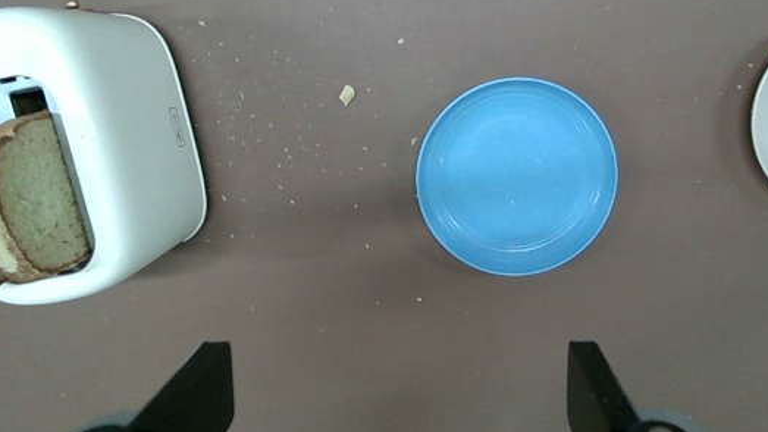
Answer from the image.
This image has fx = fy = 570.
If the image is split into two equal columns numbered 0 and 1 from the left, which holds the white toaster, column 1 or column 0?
column 0

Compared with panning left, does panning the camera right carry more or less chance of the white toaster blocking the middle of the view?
less

